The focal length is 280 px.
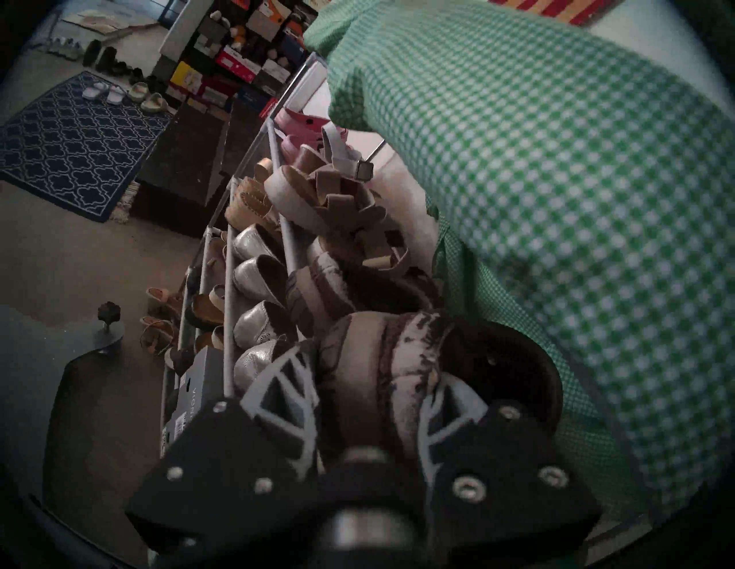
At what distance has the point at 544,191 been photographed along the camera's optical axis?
3.27 inches

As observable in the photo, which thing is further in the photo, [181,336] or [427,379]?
[181,336]

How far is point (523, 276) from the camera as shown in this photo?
0.097m

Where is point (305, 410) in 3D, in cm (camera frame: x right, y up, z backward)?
(-1.8, -4.0, -8.2)

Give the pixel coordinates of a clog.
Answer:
(382, 357)

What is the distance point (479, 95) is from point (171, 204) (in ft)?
4.079

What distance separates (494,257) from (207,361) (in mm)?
419

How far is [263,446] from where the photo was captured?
6.4cm

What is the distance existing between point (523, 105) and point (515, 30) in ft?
0.203

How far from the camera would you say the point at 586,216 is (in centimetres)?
7.4

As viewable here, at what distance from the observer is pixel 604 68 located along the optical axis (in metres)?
0.077

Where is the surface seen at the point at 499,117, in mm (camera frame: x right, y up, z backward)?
(54, 64, -102)

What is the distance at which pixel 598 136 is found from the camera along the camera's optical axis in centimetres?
7.5

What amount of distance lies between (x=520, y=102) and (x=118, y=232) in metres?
1.257

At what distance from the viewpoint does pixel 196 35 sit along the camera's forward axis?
1.423 m

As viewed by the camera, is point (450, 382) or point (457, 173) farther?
point (457, 173)

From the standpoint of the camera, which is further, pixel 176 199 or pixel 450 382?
pixel 176 199

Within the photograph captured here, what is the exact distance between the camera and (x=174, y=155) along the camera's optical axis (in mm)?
1159
